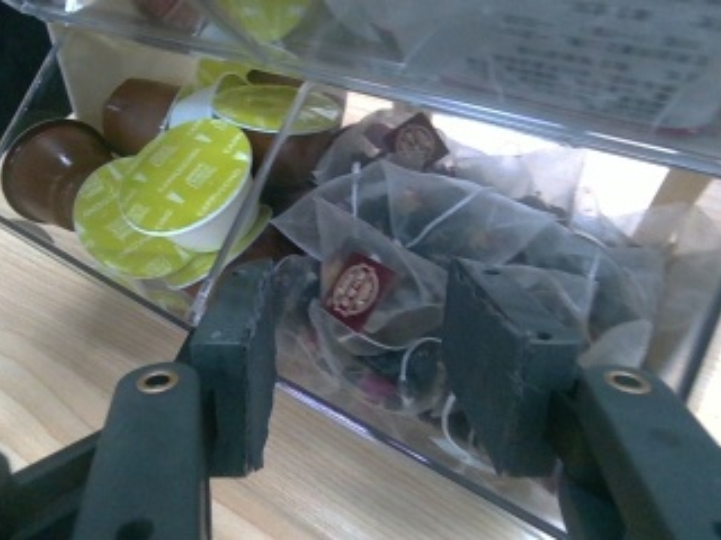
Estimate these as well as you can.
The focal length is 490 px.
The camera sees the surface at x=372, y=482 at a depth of 19cm.
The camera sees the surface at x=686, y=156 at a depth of 11cm.
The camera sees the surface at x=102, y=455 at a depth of 5cm.
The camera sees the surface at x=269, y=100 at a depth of 19cm.
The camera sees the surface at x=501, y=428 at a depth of 8cm.
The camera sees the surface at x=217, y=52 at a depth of 17cm.
